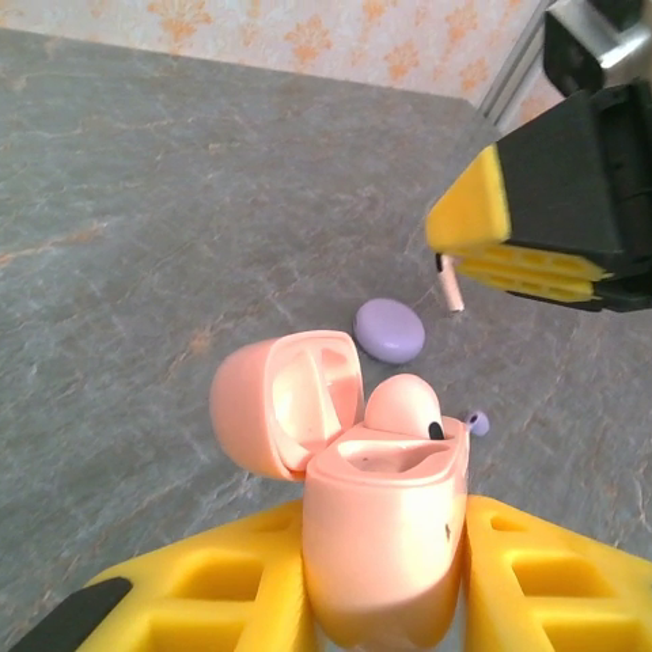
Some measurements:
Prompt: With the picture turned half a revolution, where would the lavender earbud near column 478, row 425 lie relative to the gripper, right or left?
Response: left

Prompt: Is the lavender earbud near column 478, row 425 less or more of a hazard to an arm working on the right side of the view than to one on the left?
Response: more

